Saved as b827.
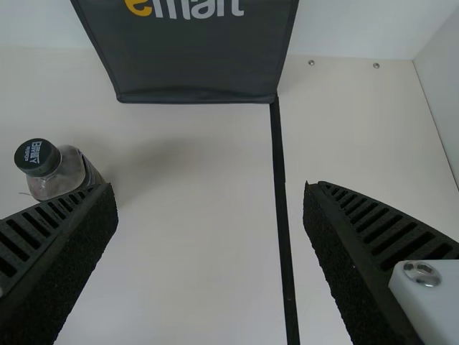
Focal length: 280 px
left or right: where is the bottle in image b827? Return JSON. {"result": "left"}
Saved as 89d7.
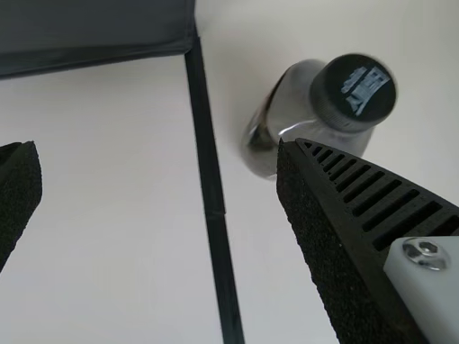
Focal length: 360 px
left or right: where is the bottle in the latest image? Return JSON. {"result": "right"}
